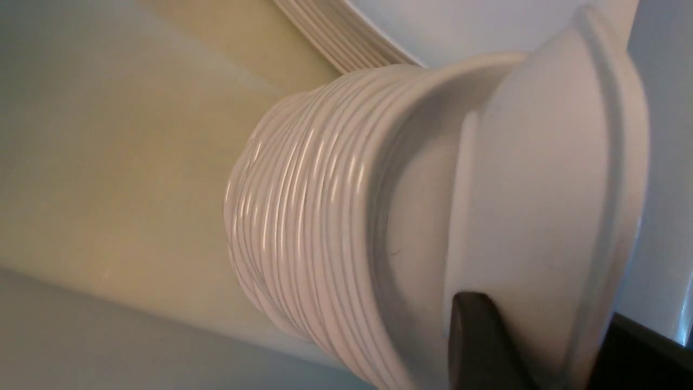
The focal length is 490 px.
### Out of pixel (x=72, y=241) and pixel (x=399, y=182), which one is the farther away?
That's pixel (x=72, y=241).

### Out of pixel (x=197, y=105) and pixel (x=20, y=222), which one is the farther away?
That's pixel (x=197, y=105).

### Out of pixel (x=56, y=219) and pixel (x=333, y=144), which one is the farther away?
That's pixel (x=56, y=219).

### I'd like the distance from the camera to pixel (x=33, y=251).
9.2 inches from the camera.

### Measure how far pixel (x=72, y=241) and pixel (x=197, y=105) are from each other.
About 3.7 inches apart.

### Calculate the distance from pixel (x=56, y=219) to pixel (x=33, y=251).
~0.7 inches

